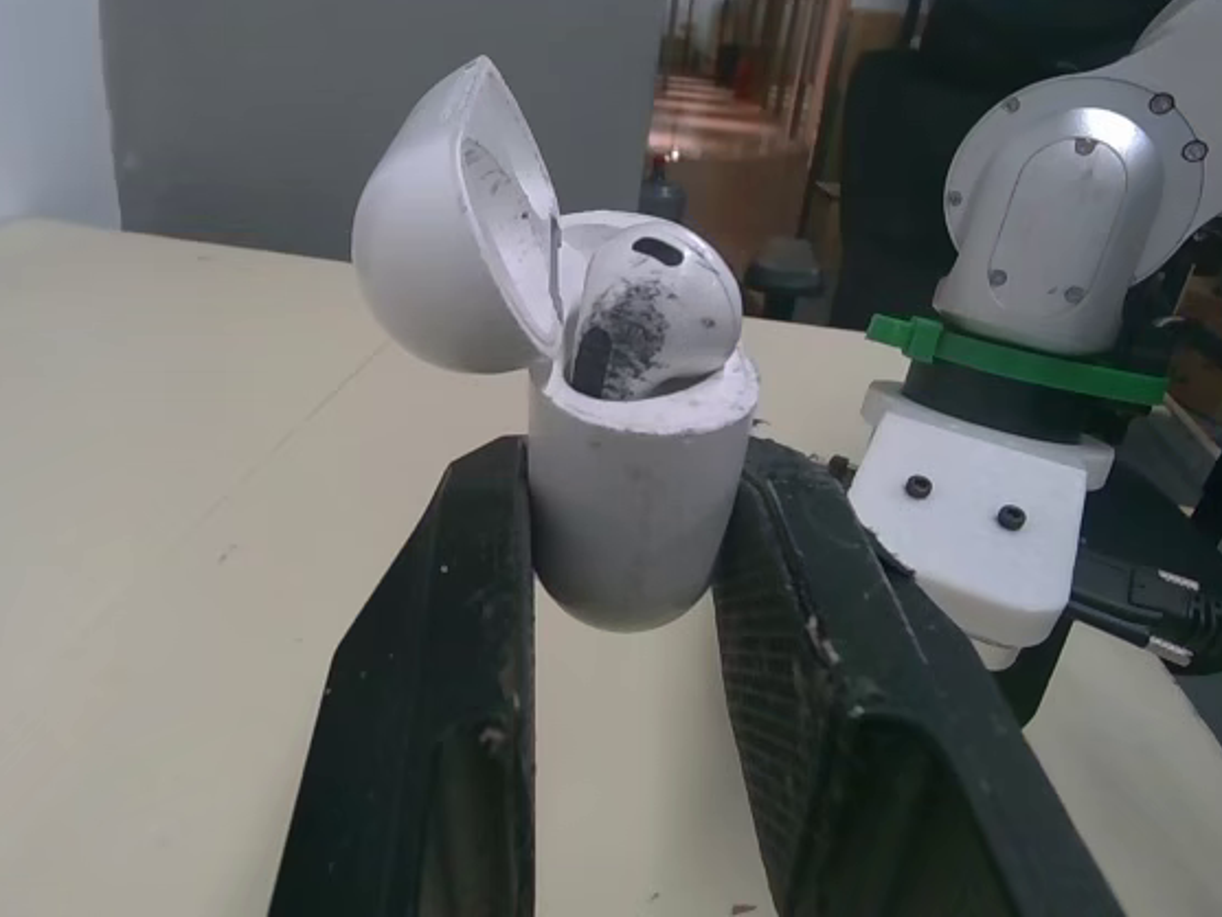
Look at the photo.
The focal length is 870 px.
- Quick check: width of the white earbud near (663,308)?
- 1.4 cm
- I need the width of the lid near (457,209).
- 1.8 cm
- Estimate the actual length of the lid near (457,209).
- 2.8 cm
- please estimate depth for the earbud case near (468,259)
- 6.8 cm
